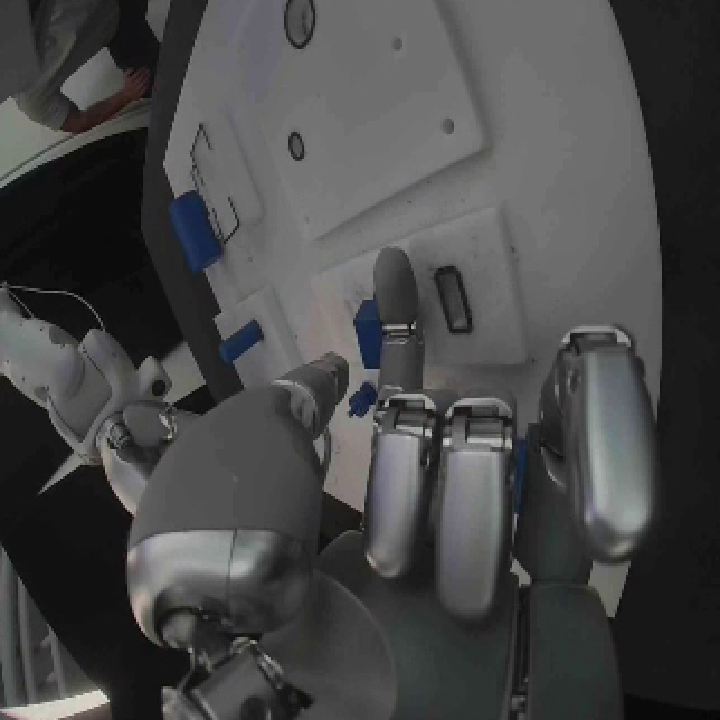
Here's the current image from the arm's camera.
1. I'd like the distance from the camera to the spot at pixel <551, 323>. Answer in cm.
9.7 cm.
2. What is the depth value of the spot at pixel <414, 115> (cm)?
9.1 cm.
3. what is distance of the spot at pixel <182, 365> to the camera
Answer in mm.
1519 mm.
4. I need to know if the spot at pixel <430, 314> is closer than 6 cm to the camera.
No.
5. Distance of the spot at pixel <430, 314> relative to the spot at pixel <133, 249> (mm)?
1814 mm.
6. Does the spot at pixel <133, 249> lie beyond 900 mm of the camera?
Yes.
